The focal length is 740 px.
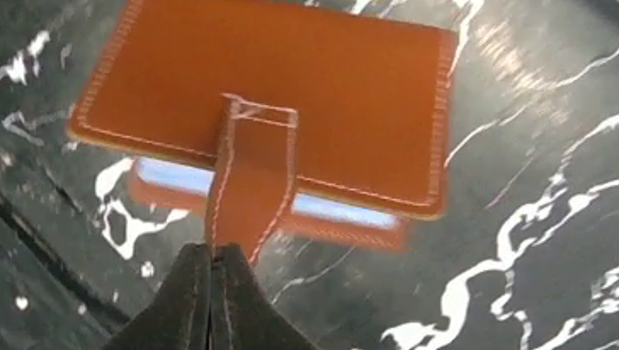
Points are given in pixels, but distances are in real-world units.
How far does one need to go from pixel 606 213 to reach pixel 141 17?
8.98 inches

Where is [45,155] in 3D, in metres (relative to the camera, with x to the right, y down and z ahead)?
(-0.121, -0.009, 0.326)

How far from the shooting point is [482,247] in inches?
13.67

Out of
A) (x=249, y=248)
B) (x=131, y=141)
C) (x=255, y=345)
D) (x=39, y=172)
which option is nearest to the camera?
(x=255, y=345)

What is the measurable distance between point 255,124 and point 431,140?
50 millimetres

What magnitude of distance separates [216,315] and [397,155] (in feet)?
0.374

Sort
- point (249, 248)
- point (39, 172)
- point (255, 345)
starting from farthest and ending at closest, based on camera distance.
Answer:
1. point (39, 172)
2. point (249, 248)
3. point (255, 345)

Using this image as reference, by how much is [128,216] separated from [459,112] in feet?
0.510

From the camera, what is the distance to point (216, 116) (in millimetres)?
205

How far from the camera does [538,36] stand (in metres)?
0.321

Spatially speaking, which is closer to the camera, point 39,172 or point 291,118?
point 291,118

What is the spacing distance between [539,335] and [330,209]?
187 mm

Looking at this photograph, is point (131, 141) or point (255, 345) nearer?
point (255, 345)

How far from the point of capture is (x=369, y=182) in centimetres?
20.2

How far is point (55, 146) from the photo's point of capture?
0.325m

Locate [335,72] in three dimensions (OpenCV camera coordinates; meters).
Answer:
(0.007, -0.031, 0.222)

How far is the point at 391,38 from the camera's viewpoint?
23.3 cm

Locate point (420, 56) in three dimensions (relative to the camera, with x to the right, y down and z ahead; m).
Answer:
(0.033, -0.036, 0.230)

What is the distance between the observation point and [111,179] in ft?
1.083

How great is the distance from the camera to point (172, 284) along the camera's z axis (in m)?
0.115

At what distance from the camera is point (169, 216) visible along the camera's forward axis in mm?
336

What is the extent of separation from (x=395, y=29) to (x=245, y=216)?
0.096m

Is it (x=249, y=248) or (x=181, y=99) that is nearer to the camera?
(x=249, y=248)
